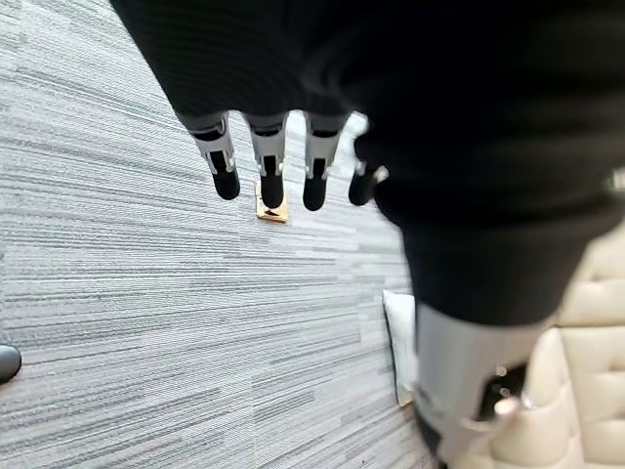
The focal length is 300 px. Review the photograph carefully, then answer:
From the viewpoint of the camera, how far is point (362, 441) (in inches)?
36.36

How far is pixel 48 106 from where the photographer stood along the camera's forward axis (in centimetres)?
50.9

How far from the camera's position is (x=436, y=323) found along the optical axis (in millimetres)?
79

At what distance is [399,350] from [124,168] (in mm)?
995

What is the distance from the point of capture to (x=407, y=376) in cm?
112.3

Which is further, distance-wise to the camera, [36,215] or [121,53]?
[121,53]

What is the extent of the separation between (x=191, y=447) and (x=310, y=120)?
705mm

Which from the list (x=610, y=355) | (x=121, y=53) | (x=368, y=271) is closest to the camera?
(x=121, y=53)

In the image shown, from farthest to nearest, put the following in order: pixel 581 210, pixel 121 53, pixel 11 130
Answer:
1. pixel 121 53
2. pixel 11 130
3. pixel 581 210

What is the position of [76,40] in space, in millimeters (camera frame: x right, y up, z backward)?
(-441, 384, -545)

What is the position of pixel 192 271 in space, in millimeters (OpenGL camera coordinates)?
(-271, -40, -649)

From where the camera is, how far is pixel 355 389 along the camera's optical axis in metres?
0.935

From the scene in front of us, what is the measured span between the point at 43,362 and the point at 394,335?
0.955m

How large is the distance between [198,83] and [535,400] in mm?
1334

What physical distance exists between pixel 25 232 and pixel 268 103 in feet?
1.954

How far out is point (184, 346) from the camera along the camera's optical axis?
619mm

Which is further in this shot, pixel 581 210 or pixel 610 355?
pixel 610 355

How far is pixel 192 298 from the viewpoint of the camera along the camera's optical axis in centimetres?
64.4

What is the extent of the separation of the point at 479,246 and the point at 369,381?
3.382ft

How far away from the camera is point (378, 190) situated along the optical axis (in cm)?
6.1

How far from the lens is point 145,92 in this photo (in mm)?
623

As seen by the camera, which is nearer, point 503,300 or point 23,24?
point 503,300

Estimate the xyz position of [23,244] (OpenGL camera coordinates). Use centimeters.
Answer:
(-45.5, 1.2, -46.6)
